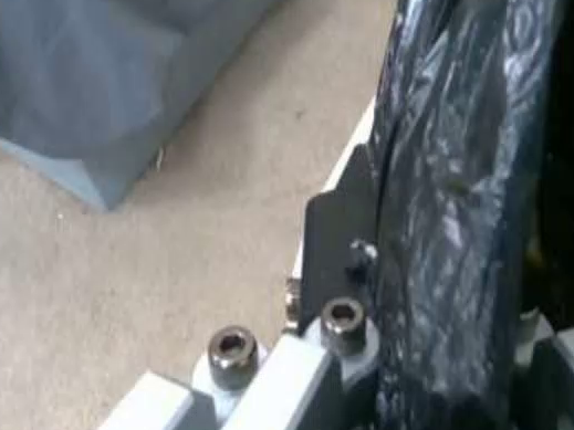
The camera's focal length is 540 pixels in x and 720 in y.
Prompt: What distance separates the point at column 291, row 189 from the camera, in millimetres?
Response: 589mm.

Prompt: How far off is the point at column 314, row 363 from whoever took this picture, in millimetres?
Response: 93mm.

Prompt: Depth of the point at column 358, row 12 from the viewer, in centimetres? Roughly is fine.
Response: 72cm.

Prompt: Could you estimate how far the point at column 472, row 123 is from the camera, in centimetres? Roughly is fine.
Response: 10cm.

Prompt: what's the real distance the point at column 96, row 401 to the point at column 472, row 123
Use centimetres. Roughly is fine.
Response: 48cm.

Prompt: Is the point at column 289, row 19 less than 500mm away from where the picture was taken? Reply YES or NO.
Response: NO.

